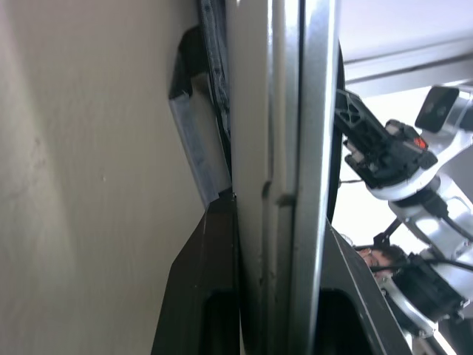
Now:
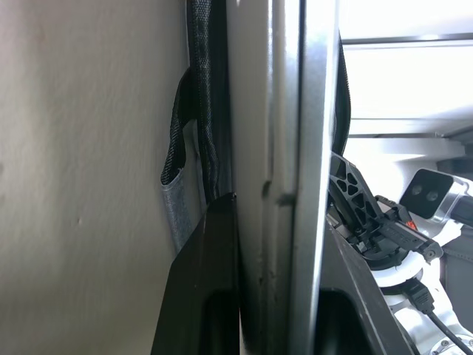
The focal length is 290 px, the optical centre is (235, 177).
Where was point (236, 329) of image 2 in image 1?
on the gripper
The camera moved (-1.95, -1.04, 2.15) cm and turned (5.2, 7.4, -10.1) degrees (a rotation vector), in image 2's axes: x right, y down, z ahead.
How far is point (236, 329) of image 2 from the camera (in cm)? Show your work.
Same point in image 1: it moves with the camera, so can't triangulate
Depth by eye ≈ 6.0 cm
